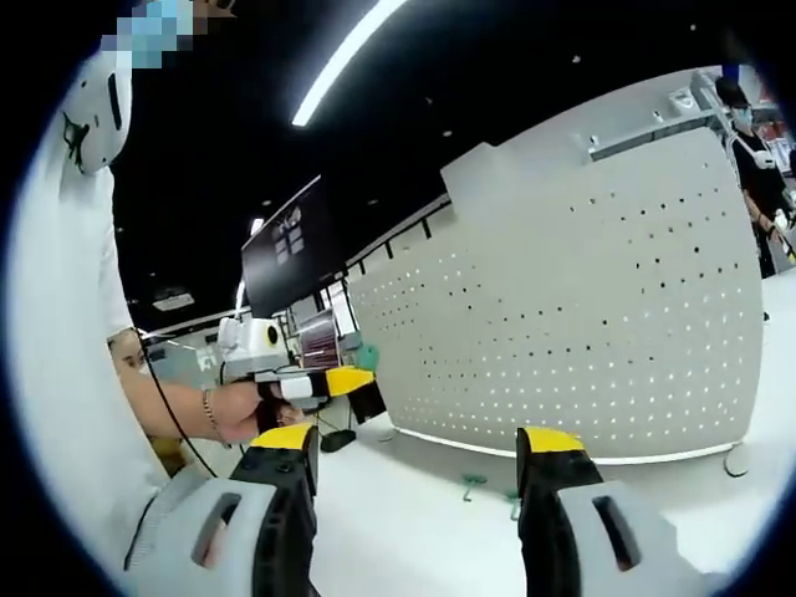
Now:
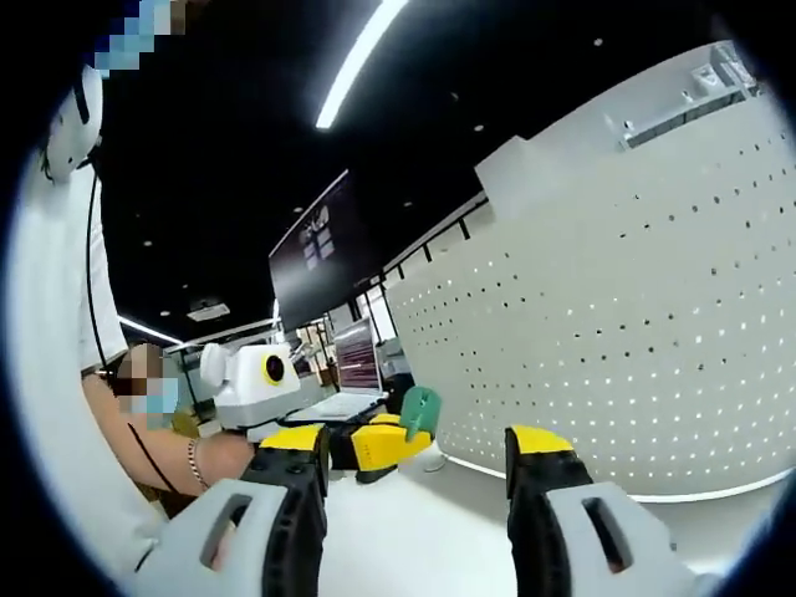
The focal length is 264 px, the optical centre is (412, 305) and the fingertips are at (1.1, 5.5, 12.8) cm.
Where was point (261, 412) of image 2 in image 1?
[263, 365]
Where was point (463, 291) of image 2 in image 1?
[423, 285]
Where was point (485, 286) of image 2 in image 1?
[446, 283]
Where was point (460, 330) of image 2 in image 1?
[419, 319]
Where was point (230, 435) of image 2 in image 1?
[242, 382]
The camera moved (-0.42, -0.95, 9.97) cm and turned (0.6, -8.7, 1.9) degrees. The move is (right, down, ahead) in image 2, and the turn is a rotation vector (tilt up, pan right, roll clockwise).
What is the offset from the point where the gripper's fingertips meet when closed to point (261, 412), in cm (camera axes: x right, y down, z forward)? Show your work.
Match in image 1: (263, 365)
Lens distortion: large, but it has little effect on this depth
With the camera's turn undone = (263, 365) rotated by (-0.6, 8.7, -1.9) degrees = (314, 368)
Shift in x = 314 − 261 = 53 px
Pixels from centre = 314 − 412 = -98 px
Depth = (focal length × move right − pixels from centre × move ahead) / shift = (264 × (-0.42) − (-98) × 9.97) / 53 = (-110.88 − (-977.06)) / 53 = 866.18 / 53 = 16.3 cm
Right of the camera ≈ -11.4 cm
Down from the camera ≈ 8.0 cm
From the fingertips = (right, down, depth) − fingertips = (-11.4, 8.0, 16.3) − (1.1, 5.5, 12.8) = (-12.5, 2.5, 3.5) cm
Would closing now pinch that exact spot? no
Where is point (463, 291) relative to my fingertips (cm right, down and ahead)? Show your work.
Match in image 1: (423, 285)
Lens distortion: too large to triangulate
Depth ≈ 34.6 cm
Right of the camera = (x − centre x) × depth / focal length = (463 − 412) × 34.6 / 264 = 6.7 cm
Down from the camera = (y − centre y) × depth / focal length = (291 − 305) × 34.6 / 264 = -1.8 cm
From the fingertips = (right, down, depth) − fingertips = (6.7, -1.8, 34.6) − (1.1, 5.5, 12.8) = (5.6, -7.3, 21.8) cm
Would closing now pinch that exact spot? no
